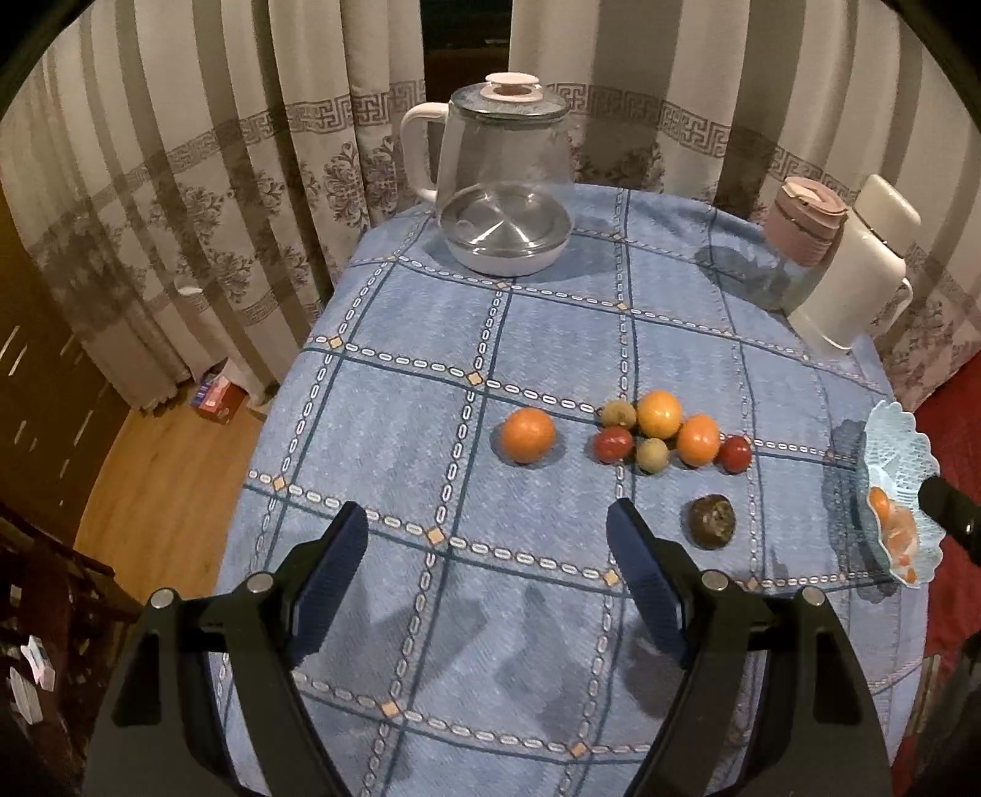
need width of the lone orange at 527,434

4.3 cm

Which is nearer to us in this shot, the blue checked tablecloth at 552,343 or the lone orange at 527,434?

The lone orange

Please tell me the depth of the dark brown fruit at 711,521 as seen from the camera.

23.1 cm

